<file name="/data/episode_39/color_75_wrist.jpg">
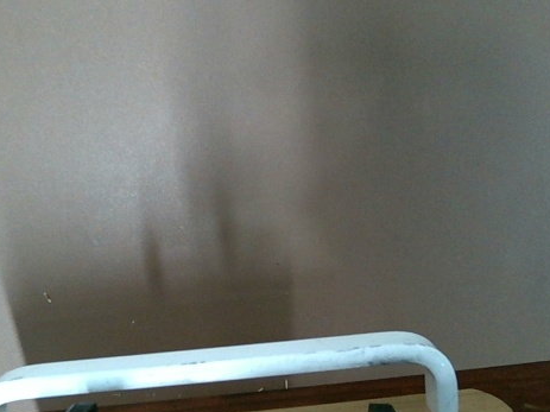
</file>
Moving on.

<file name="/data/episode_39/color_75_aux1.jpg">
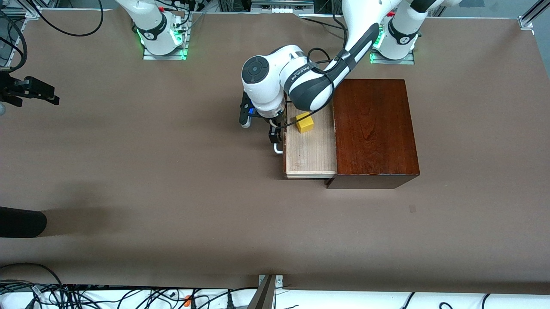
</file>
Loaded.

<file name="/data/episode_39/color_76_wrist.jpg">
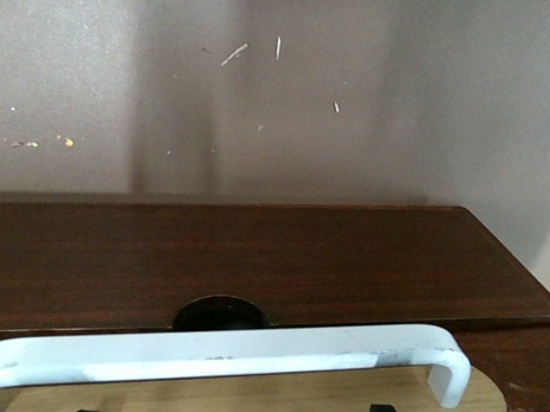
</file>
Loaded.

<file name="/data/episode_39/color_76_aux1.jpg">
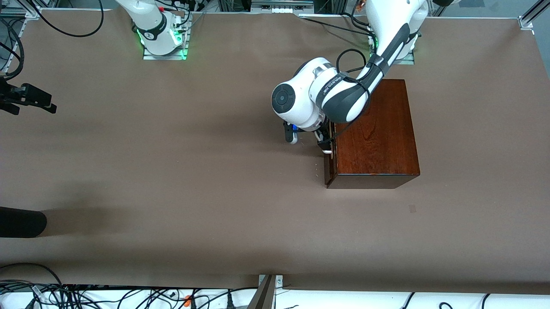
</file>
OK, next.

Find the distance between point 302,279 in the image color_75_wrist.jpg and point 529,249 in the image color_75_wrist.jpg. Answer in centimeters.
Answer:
14.8 cm
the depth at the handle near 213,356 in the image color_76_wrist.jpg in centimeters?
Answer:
13.2 cm
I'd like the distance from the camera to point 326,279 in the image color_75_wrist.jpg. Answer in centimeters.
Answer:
29.3 cm
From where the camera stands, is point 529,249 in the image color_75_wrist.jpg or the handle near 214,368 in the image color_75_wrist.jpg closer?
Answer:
the handle near 214,368 in the image color_75_wrist.jpg
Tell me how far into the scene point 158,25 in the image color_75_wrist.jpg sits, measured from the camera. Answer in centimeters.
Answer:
26.1 cm
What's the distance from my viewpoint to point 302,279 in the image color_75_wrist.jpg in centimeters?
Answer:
29.2 cm
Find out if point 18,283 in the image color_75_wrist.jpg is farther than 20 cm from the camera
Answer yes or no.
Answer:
yes
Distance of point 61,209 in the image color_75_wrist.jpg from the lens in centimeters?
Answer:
27.5 cm
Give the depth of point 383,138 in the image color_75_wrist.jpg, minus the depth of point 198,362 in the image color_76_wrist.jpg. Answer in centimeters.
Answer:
14.9 cm
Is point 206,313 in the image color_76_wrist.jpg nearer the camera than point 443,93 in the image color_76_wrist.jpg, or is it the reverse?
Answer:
point 206,313 in the image color_76_wrist.jpg
